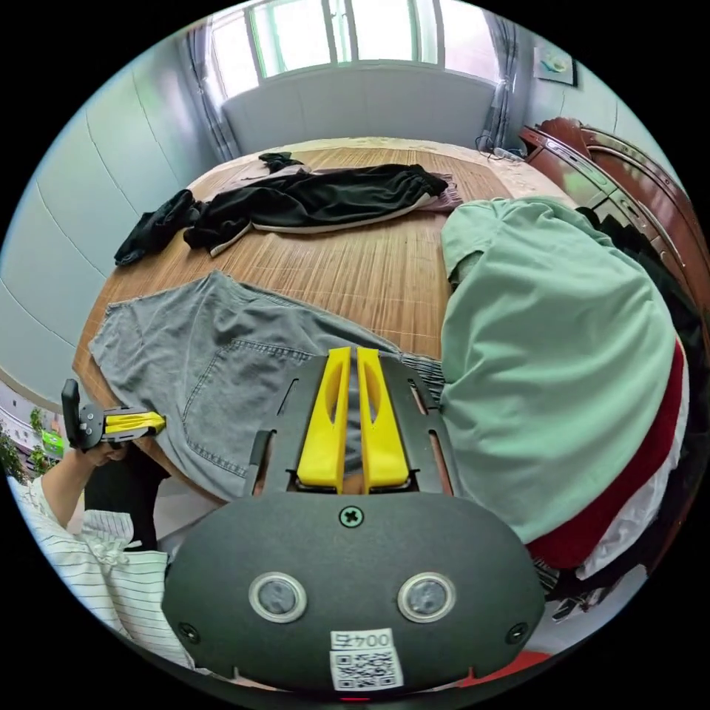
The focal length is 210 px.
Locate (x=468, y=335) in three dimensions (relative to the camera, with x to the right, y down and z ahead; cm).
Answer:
(12.8, -2.9, 21.5)

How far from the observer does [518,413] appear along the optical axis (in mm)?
165

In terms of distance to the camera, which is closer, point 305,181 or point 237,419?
point 237,419

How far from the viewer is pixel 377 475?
0.195ft

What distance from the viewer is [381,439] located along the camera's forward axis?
70mm

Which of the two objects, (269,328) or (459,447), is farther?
(269,328)

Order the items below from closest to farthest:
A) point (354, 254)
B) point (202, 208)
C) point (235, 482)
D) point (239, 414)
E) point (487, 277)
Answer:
point (487, 277) → point (235, 482) → point (239, 414) → point (354, 254) → point (202, 208)

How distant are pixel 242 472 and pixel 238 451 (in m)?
0.034

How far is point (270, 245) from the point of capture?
0.464m

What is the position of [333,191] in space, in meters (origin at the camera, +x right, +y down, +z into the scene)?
(-0.069, -0.486, 0.478)

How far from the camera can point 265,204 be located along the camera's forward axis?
0.476 m

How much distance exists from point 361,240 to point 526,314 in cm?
40.7

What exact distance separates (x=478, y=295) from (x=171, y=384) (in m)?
0.552

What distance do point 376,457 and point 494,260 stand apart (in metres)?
0.231

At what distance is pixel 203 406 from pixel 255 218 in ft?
1.742

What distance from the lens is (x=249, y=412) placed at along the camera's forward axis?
0.295 meters

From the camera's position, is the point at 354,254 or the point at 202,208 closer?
the point at 354,254

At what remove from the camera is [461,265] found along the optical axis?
0.981 feet

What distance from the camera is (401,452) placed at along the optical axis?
0.065 meters

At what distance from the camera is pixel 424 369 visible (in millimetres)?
272

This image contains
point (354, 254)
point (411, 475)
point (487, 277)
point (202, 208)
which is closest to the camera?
point (411, 475)

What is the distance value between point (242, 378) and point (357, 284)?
279 mm

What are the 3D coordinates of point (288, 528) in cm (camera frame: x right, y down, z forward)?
(-1.8, 4.3, 4.1)
